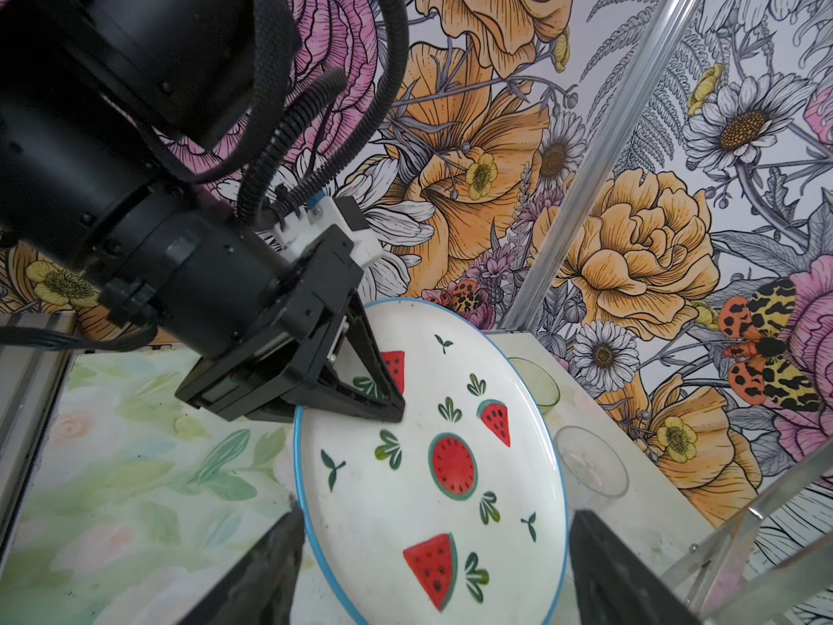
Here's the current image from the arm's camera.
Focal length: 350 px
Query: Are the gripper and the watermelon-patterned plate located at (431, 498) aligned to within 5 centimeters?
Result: no
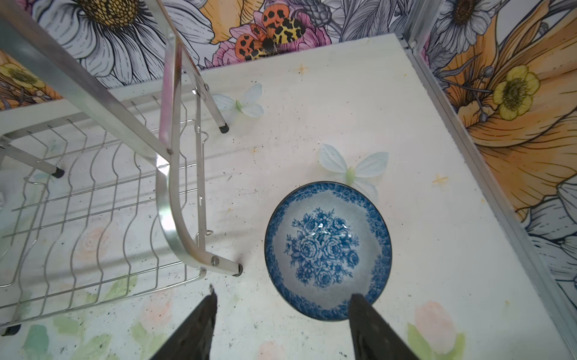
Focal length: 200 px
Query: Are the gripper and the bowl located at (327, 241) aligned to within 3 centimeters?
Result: no
